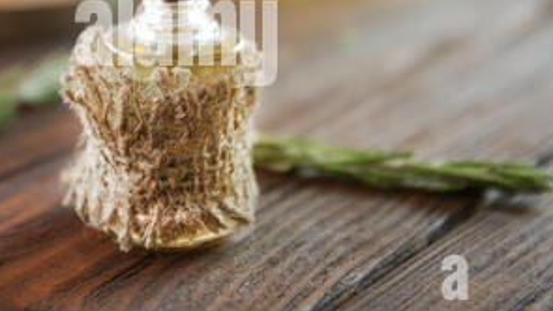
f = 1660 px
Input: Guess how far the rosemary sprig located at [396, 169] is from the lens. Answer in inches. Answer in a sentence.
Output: Looking through the camera, the rosemary sprig located at [396, 169] is about 15.2 in away.
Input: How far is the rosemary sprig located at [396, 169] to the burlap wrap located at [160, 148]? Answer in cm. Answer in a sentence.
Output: The distance from the rosemary sprig located at [396, 169] to the burlap wrap located at [160, 148] is 6.7 cm.
